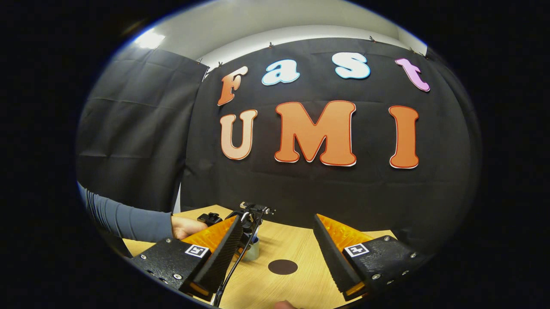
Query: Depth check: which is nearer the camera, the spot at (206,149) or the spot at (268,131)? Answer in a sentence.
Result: The spot at (268,131) is the nearer one.
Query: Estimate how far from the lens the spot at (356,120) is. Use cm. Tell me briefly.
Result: 45.4cm from the camera.
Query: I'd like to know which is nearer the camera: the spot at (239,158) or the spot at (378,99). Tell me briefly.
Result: Going with the spot at (378,99).
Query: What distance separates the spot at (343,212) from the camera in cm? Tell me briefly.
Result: Around 50.1cm.
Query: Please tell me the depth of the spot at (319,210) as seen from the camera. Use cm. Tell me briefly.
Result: Somewhere near 55.2cm.
